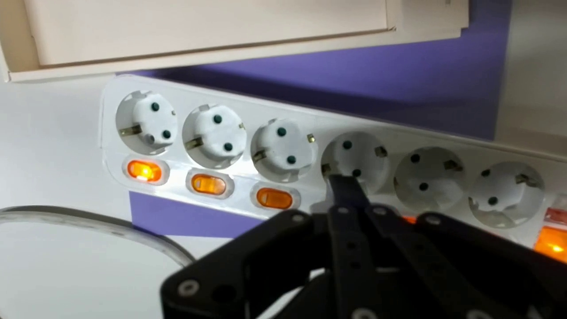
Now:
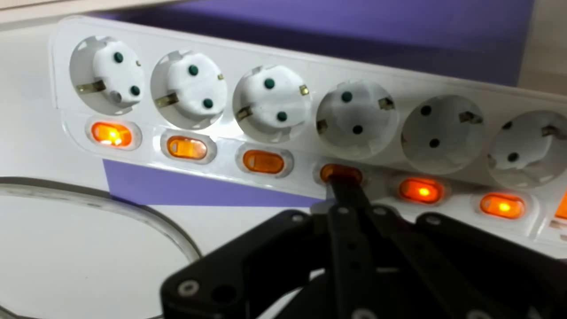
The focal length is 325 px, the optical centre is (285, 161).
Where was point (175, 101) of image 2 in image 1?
[200, 144]
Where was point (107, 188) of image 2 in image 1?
[130, 218]
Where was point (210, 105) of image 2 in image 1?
[230, 148]
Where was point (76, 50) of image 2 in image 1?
[123, 101]
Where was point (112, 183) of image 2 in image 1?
[137, 214]
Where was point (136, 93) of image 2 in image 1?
[167, 136]
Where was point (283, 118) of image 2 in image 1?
[292, 161]
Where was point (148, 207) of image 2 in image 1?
[166, 237]
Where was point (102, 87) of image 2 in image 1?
[139, 131]
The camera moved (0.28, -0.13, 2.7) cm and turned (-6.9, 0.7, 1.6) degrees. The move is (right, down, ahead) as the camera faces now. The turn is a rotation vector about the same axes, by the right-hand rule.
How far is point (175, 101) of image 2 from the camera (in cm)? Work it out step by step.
Same point in image 1: (200, 144)
Lens distortion: small
Without the rotation = (200, 144) rotated by (6.9, -0.7, -1.6) degrees = (194, 107)
Shift in x = 194 - 175 = 19 px
Pixels from centre = 194 - 285 = -91 px
Depth = (focal length · move right - pixels from centre · move ahead) / shift = (325 · 0.28 - (-91) · 2.7) / 19 = (91 - (-245.7)) / 19 = 336.7 / 19 = 17.7 cm
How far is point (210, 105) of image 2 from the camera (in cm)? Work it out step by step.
Same point in image 1: (230, 148)
Lens distortion: small
Without the rotation = (230, 148) rotated by (6.9, -0.7, -1.6) degrees = (224, 110)
Shift in x = 224 - 210 = 14 px
Pixels from centre = 224 - 285 = -61 px
Depth = (focal length · move right - pixels from centre · move ahead) / shift = (325 · 0.28 - (-61) · 2.7) / 14 = (91 - (-164.7)) / 14 = 255.7 / 14 = 18.3 cm
